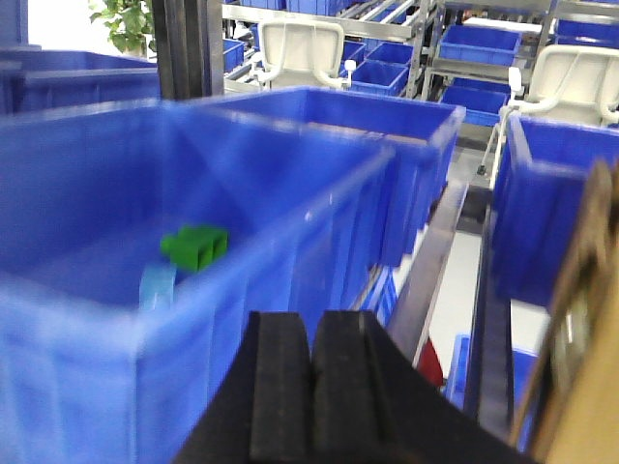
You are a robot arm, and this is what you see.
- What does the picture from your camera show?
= It shows a large blue bin with a green object and a light-blue object inside, with more blue bins and metal rails around it.
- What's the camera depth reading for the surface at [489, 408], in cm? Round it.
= 43
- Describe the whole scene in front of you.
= A large open blue bin on the left holds a small green object and a light-blue one. More blue bins and pale plastic pieces stand behind it, with metal rails running along the right side. Dark gripper fingers reach in from the bottom edge.
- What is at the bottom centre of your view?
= Those are the dark fingers of your gripper.
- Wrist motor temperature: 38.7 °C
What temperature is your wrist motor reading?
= 38.7 °C
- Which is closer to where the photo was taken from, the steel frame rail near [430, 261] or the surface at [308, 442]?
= surface at [308, 442]
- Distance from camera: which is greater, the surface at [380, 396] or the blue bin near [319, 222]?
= blue bin near [319, 222]
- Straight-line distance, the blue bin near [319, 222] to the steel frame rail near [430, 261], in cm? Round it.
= 35
